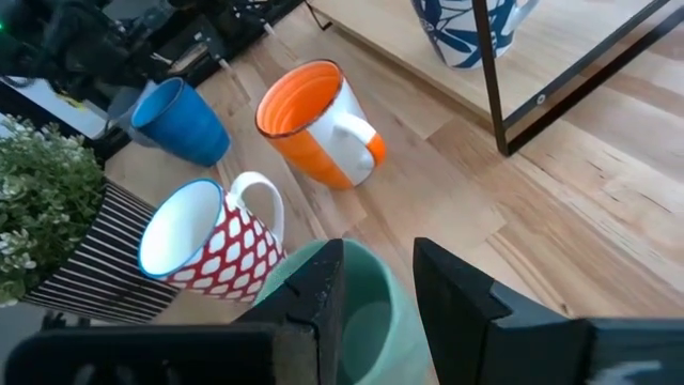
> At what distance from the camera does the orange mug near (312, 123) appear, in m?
0.26 metres
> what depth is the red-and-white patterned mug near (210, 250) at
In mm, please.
243 millimetres
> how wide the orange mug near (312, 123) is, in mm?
75 millimetres
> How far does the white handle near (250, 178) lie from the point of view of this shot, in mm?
277 millimetres
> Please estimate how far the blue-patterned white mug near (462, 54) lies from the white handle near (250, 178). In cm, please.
20 centimetres
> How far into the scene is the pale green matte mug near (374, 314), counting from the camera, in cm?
26 centimetres
